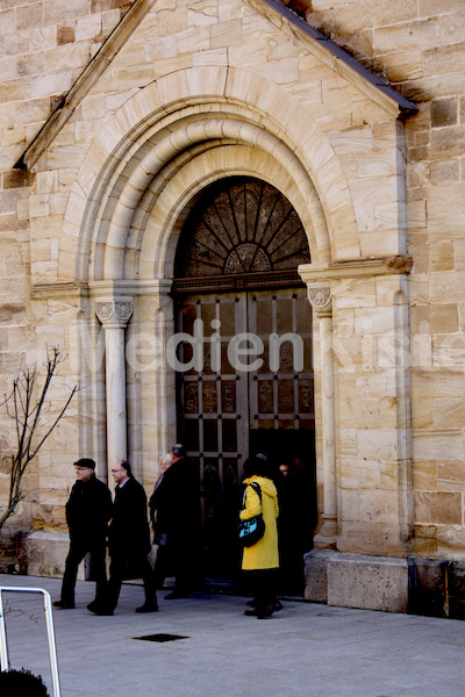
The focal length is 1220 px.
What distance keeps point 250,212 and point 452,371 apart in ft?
10.2

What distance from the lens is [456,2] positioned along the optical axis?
10.7 m

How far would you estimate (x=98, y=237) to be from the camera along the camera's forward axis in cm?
1306

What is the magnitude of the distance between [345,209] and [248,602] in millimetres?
3747

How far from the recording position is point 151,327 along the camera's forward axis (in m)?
13.1

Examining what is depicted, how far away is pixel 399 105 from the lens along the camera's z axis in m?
10.5

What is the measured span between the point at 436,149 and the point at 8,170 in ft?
17.6

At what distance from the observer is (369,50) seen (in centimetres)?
1116

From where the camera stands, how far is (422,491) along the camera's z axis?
1078 cm

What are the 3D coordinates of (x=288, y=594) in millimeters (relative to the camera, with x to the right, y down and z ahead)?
(546, 2380, 11828)

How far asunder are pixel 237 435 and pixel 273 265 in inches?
70.5

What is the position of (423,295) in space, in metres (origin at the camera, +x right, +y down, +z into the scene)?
(1.69, -0.47, 10.81)

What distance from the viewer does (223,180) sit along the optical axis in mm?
12828

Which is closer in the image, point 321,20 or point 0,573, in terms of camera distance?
point 321,20

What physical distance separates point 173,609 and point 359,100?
195 inches

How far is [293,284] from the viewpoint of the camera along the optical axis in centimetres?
1232

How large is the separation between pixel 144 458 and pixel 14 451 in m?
1.66

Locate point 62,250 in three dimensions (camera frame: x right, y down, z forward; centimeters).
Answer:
(-183, -106, 1316)

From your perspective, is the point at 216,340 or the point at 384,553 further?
the point at 216,340

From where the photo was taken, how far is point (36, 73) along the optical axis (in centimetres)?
1365
